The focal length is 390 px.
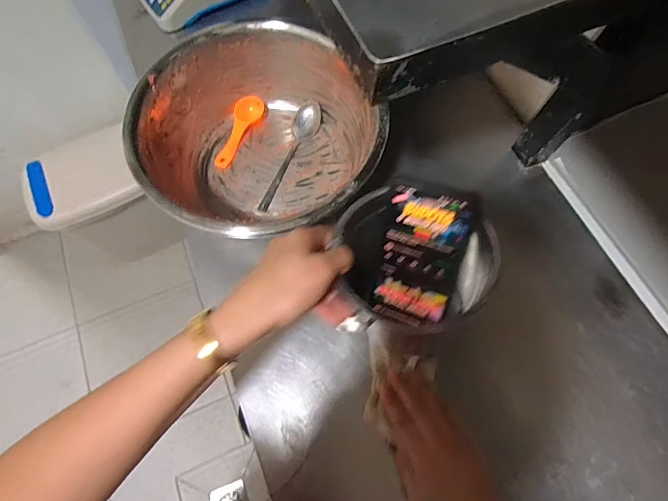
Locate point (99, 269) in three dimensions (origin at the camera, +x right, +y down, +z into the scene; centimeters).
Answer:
(-82.5, 6.3, 134.1)

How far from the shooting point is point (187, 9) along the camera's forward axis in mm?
587

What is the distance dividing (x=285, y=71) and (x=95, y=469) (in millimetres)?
483

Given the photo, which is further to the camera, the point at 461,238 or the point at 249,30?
the point at 249,30

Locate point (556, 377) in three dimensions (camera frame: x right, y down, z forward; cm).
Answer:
(25.1, 14.2, 46.2)

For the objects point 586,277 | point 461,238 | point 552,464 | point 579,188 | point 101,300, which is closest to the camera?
point 461,238

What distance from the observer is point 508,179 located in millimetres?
532

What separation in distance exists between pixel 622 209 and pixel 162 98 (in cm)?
63.5

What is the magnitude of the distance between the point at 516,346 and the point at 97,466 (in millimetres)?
428

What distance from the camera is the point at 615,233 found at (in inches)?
20.69

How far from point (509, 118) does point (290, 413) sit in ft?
1.621

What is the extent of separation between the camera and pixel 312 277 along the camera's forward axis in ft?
0.916

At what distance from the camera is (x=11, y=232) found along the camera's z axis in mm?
1279

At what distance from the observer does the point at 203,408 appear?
46.63 inches

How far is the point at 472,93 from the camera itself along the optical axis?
542mm

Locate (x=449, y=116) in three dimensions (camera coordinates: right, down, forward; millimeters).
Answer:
(166, -194, 552)

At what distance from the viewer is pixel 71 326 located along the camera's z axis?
1293 millimetres

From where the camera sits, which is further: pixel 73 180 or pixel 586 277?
pixel 73 180

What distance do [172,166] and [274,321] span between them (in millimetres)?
329

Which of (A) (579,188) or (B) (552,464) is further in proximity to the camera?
(A) (579,188)

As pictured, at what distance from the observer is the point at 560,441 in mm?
439

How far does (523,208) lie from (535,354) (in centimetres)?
18.3

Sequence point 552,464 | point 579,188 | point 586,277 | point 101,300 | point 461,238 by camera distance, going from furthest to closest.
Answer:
point 101,300, point 579,188, point 586,277, point 552,464, point 461,238
